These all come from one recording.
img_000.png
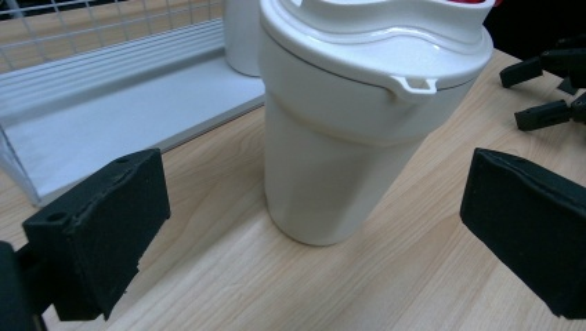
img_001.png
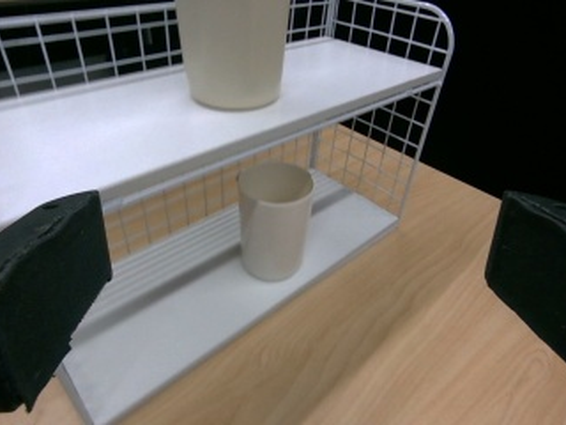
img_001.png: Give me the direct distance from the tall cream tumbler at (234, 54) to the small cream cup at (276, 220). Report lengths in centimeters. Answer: 14.6 cm
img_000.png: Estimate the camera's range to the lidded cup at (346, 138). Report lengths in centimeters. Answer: 11.7 cm
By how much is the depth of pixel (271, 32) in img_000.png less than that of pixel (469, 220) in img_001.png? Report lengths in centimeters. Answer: 42.0 cm
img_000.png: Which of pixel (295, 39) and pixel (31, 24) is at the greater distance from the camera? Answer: pixel (31, 24)
